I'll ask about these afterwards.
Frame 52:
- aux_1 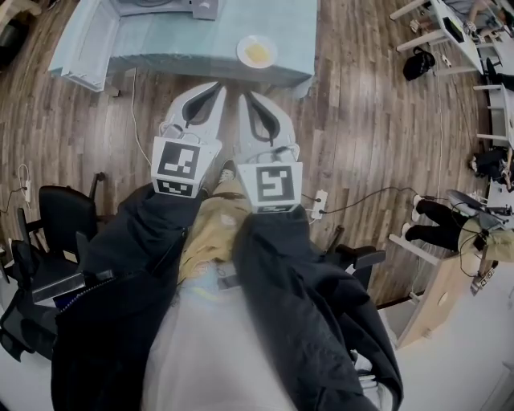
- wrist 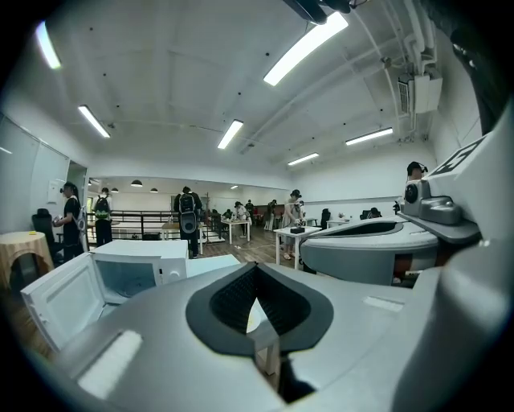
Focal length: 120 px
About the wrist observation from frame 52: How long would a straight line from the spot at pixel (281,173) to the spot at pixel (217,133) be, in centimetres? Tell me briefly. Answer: About 334 centimetres apart.
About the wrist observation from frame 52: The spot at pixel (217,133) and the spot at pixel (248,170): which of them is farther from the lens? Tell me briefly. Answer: The spot at pixel (248,170).
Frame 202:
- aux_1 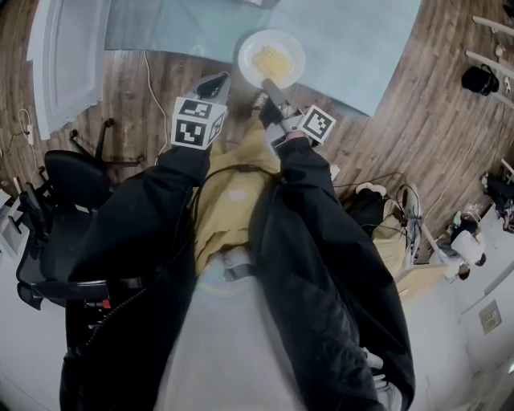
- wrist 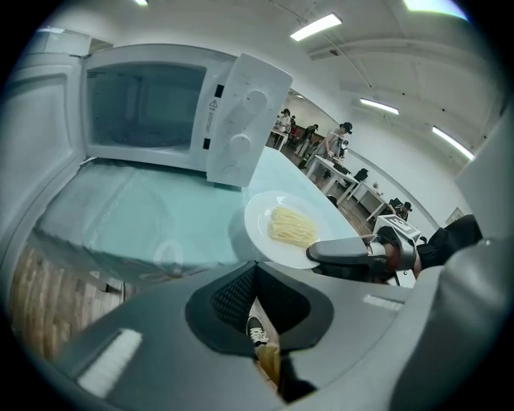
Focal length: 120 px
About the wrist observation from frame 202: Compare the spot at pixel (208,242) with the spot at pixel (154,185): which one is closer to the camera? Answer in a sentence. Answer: The spot at pixel (208,242) is in front.
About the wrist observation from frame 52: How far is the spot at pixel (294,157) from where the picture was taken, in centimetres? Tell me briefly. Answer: Roughly 470 centimetres from the viewpoint.
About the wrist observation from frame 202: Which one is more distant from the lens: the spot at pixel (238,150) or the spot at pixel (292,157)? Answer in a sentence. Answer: The more distant is the spot at pixel (292,157).
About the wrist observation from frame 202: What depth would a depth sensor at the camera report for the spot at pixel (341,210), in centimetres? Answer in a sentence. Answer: The spot at pixel (341,210) sits about 248 centimetres away.
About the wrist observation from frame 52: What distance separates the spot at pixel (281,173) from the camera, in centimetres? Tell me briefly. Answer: Maybe 561 centimetres.
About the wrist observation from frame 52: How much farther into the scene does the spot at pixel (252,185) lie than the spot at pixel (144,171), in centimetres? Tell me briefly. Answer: Just about 201 centimetres.
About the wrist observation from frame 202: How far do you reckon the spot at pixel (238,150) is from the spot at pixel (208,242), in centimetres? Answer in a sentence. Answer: My estimate is 16 centimetres.
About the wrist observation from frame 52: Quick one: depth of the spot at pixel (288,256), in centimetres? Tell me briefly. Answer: 272 centimetres.
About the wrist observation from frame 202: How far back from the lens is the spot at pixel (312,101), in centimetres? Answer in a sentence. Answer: Its depth is about 304 centimetres.
